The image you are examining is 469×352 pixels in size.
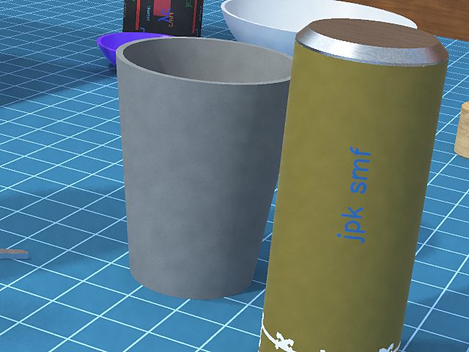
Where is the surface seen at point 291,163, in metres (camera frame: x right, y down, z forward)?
(0.020, -0.004, 0.361)

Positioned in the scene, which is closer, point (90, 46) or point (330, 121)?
point (330, 121)

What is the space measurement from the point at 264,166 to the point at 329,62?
4.00 inches

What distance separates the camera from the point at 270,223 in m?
0.541

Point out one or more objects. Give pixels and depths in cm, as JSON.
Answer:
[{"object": "cup", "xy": [199, 159], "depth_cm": 42.0}]

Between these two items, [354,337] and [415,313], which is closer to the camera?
[354,337]

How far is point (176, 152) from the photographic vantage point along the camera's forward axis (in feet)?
1.379

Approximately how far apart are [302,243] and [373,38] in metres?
0.075

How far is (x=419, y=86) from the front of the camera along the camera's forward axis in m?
0.341

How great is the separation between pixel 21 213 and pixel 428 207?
8.89 inches

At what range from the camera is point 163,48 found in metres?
0.471

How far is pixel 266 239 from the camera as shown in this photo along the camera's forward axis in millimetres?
520

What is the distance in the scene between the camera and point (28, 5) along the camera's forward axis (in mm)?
1001

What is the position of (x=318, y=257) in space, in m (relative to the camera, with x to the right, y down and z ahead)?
(0.029, 0.028, 0.360)

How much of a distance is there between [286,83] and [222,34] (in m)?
0.552

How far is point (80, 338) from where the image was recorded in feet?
1.343

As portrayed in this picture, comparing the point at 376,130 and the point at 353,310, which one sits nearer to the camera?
the point at 376,130

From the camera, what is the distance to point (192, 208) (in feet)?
1.412
